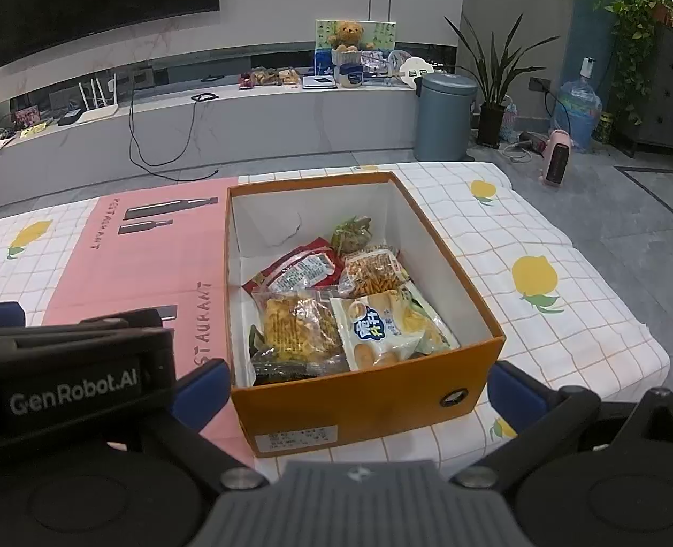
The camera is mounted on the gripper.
What's the depth of the red packet in this frame? That's 445 mm.
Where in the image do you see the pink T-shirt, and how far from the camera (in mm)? I can't find the pink T-shirt in this picture.
Is the camera more than 720 mm away from the yellow crisp bag at pixel (301, 322)? Yes or no? No
